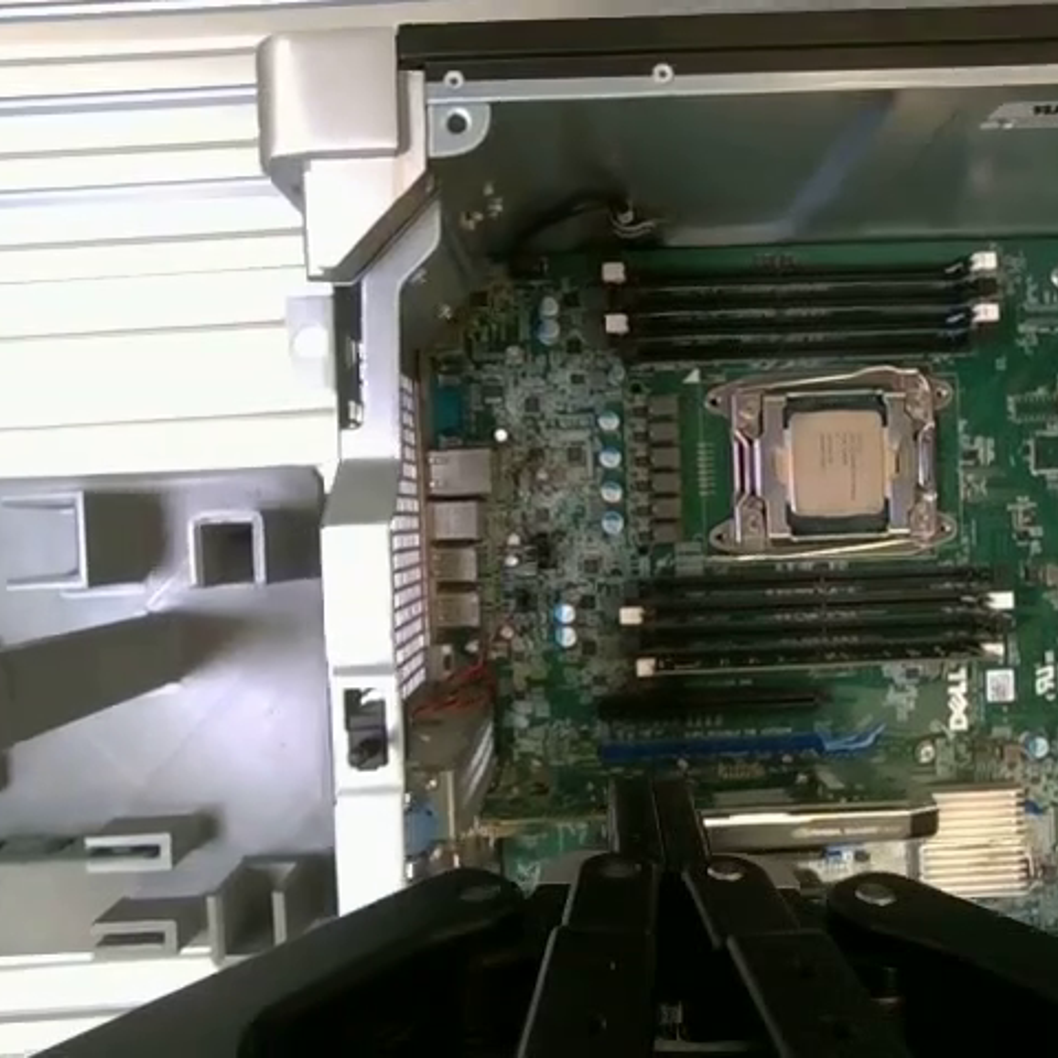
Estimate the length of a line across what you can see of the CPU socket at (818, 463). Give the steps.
Actual size ≈ 8.2 cm
Edges: (734, 466), (935, 460)
Size in the image = √((935 − 734)² + (466 − 460)²) = 201 px
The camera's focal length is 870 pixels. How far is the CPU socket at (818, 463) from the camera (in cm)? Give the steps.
Depth = focal length × actual size / size in the image = 870 × 8.2 / 201 = 35.5 cm
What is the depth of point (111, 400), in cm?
37.9
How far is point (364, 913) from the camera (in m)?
0.096
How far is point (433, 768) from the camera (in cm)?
25.3
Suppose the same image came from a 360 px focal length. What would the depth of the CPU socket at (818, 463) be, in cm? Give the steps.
Depth = focal length × actual size / size in the image = 360 × 8.2 / 201 = 14.7 cm
